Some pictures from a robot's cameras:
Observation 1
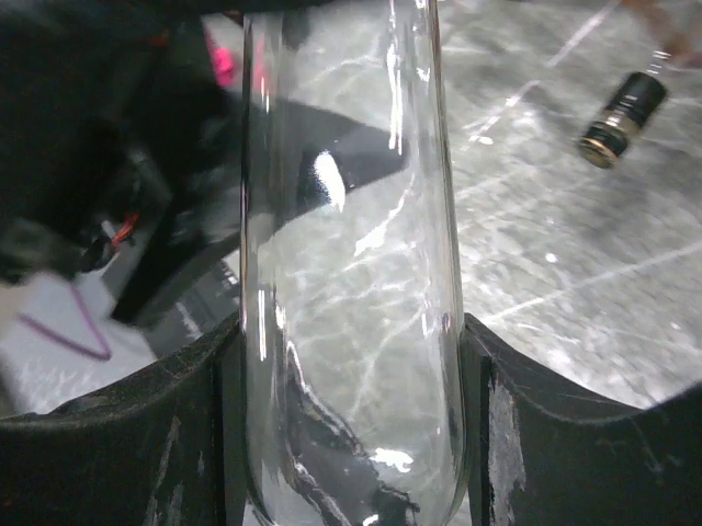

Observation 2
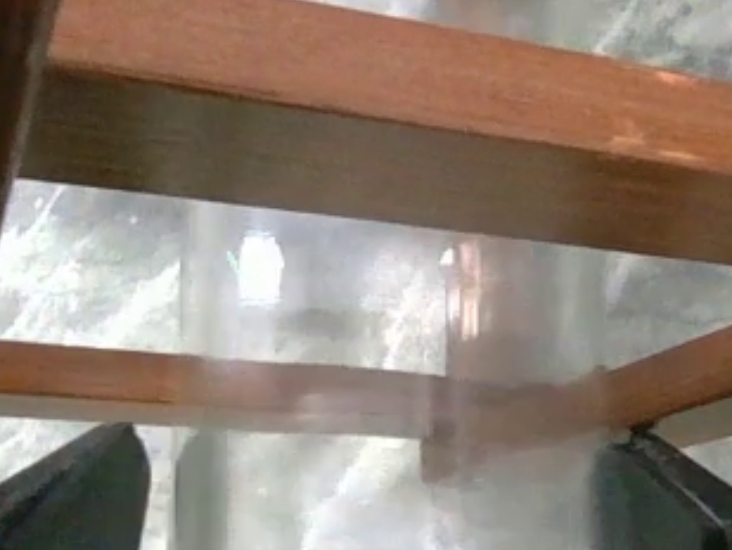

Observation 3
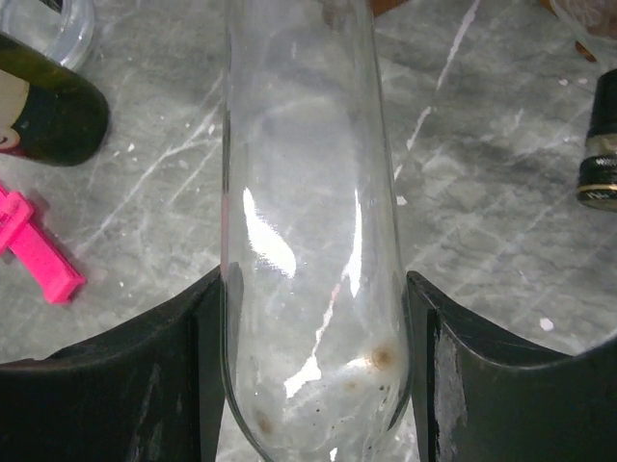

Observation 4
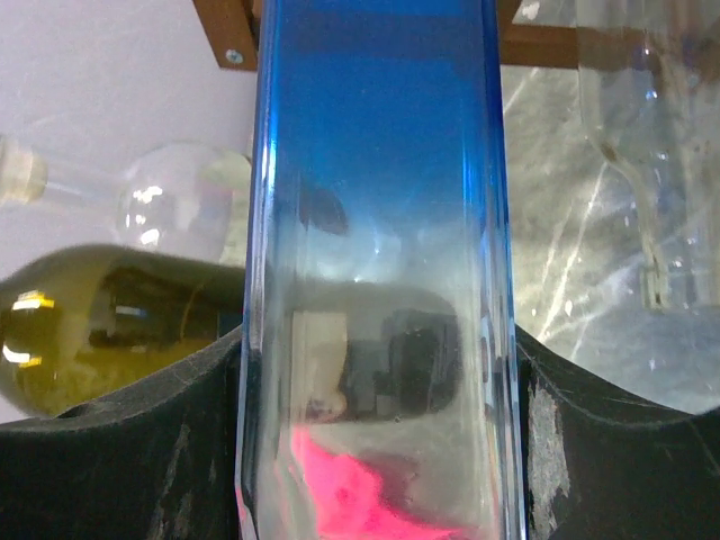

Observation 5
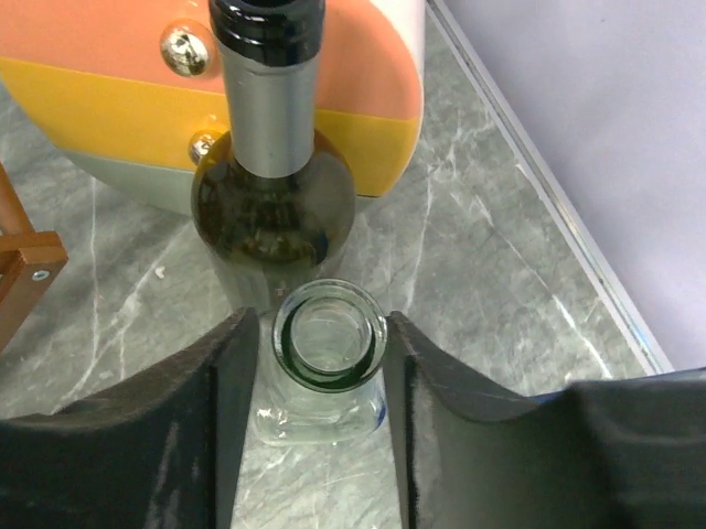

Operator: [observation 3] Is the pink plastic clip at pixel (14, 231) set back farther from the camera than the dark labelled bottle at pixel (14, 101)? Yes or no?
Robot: Yes
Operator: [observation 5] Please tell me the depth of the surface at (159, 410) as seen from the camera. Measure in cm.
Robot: Around 7.2 centimeters
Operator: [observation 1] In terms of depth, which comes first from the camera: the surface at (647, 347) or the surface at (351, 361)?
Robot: The surface at (351, 361)
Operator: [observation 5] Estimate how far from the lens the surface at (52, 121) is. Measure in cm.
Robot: Around 26.8 centimeters
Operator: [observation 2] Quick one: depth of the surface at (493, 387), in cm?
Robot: Around 11.8 centimeters
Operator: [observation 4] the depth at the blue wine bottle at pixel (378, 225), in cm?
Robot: Around 10.6 centimeters
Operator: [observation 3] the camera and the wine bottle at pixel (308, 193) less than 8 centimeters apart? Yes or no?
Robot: No
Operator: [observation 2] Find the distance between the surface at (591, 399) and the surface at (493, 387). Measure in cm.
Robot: Around 1.7 centimeters
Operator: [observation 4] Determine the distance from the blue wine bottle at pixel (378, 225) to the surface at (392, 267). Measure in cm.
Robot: Around 1.0 centimeters
